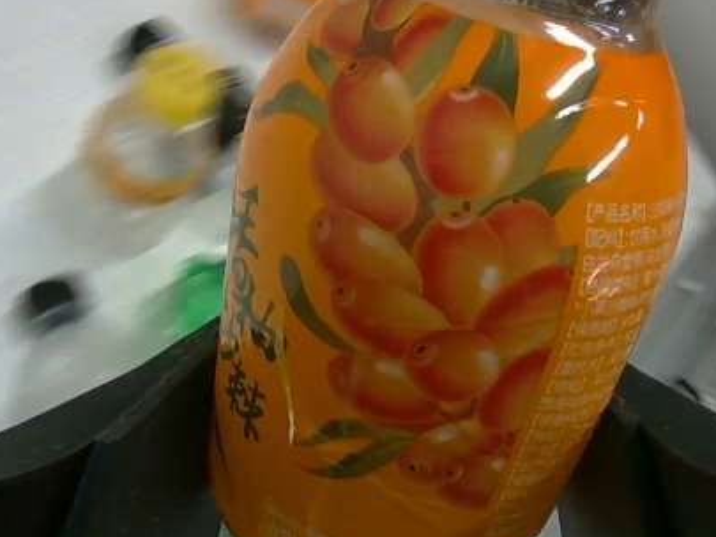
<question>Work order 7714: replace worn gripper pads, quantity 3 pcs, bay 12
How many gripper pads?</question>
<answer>The work order calls for 3 pcs.</answer>
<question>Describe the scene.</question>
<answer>A bottle with a bright orange label fills most of the view, held close to the camera between dark gripper fingers. The label shows a cluster of orange berries with green leaves, along with Chinese text. Behind it, several blurry objects, including some that look like bottles with black caps, sit on a pale surface.</answer>
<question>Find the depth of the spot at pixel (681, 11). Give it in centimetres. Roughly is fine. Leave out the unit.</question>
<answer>69</answer>
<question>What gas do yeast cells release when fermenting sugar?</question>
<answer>Yeast releases carbon dioxide when it ferments sugar.</answer>
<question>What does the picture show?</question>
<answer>It shows a close-up of a bottle with an orange, berry-covered label between dark gripper fingers, with blurred items in the background.</answer>
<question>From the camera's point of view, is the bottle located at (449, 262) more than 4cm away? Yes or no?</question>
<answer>yes</answer>
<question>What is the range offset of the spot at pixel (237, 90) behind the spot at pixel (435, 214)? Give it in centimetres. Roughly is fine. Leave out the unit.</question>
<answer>33</answer>
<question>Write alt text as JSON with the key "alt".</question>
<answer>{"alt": "Close-up of a bottle with an orange label showing berries and leaves, with blurry objects behind it"}</answer>
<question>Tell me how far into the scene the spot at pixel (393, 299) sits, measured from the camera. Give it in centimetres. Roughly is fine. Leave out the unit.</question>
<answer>8</answer>
